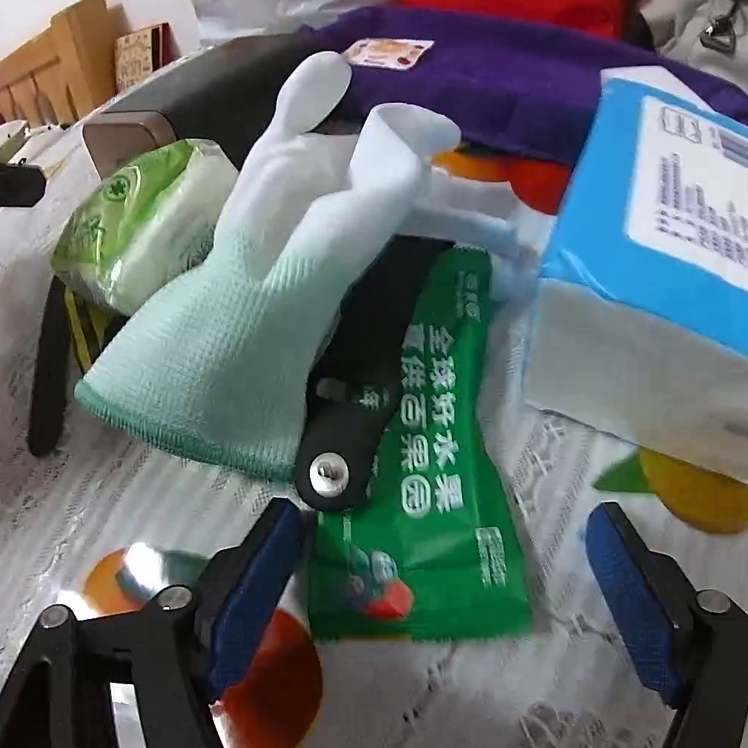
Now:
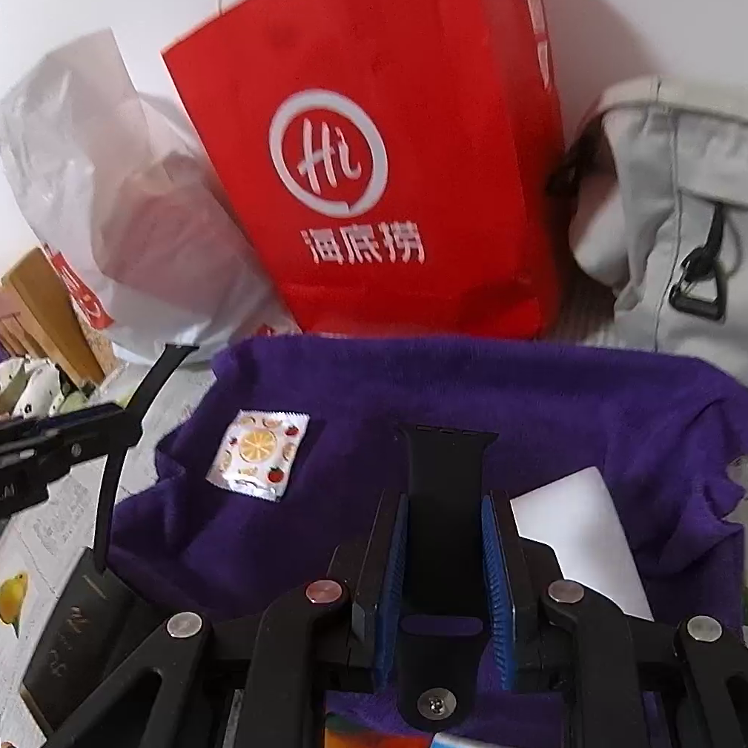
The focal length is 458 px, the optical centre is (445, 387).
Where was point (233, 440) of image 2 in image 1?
[363, 45]
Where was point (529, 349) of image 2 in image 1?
[607, 40]
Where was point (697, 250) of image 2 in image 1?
[721, 16]
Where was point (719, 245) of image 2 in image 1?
[734, 19]
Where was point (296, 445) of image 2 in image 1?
[421, 52]
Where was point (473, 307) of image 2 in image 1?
[567, 19]
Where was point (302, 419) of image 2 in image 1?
[427, 42]
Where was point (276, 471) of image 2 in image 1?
[404, 59]
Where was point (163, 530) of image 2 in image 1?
hidden
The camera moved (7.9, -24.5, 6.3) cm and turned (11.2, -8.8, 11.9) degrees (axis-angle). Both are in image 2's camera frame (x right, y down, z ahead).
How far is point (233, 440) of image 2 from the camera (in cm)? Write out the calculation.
In image 1: (363, 45)
Lens distortion: too large to triangulate
Depth ≈ 29.7 cm
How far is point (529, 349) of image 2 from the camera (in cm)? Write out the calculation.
In image 1: (607, 40)
Lens distortion: too large to triangulate
Depth ≈ 26.4 cm
